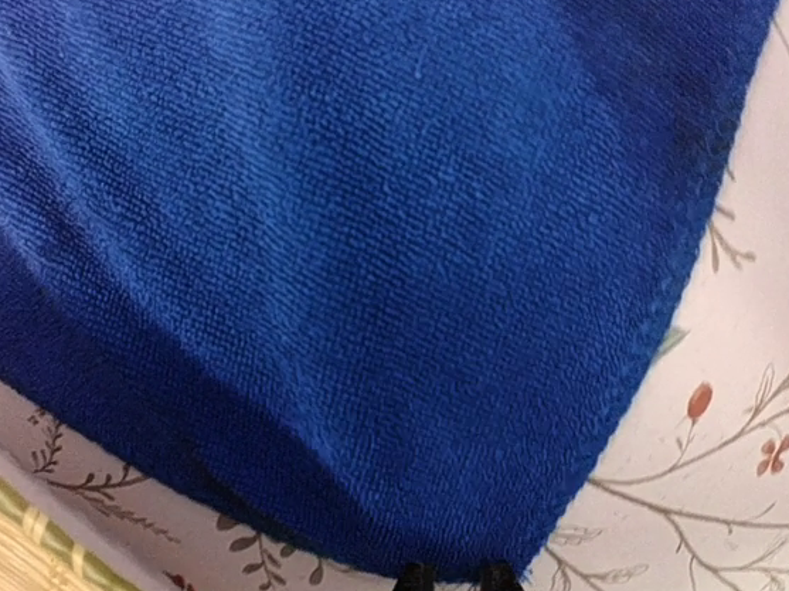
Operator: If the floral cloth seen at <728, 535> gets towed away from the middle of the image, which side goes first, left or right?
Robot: Right.
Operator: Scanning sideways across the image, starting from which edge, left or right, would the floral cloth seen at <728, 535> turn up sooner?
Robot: Right.
